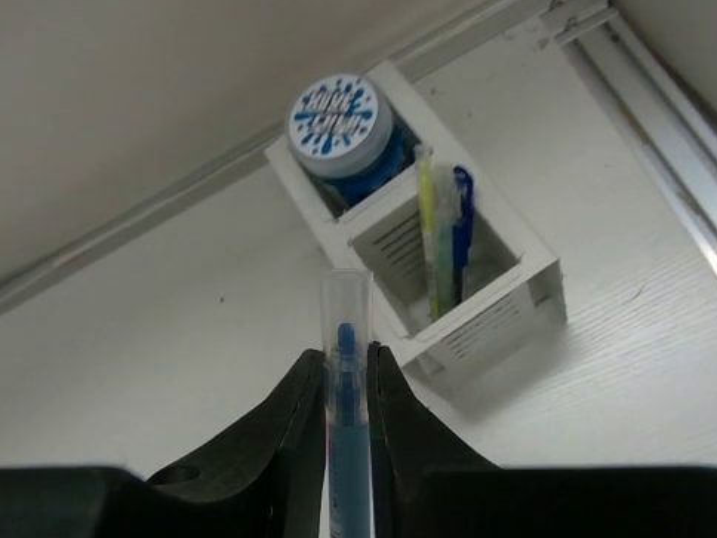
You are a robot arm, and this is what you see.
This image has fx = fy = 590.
pixel <428, 97> camera distance (inches):
21.0
pixel <172, 279> or pixel <551, 240> farther away:
pixel <172, 279>
depth reading for pixel <76, 372> (inches):
22.8
camera range gap pixel <33, 433> over pixel <452, 357> (inches):
8.1
